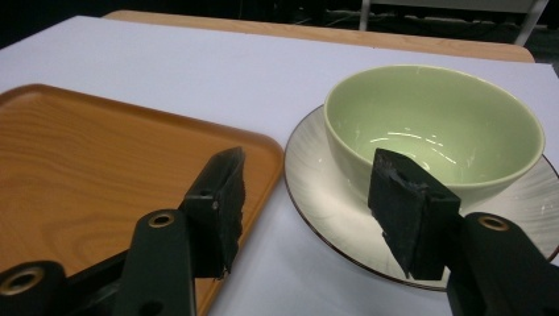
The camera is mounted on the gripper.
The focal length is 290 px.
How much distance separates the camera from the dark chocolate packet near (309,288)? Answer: Not in frame
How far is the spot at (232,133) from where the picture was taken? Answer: Approx. 278 millimetres
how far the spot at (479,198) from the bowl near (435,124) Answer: Approx. 88 millimetres
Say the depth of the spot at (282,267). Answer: Approx. 190 millimetres
